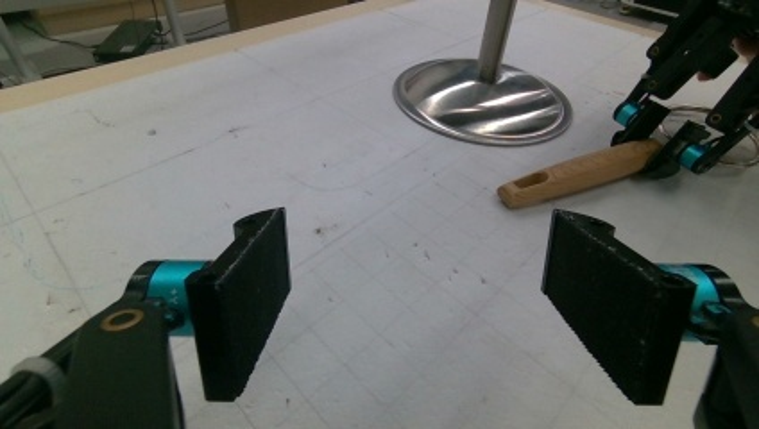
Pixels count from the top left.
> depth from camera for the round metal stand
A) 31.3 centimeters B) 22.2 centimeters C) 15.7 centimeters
A) 31.3 centimeters
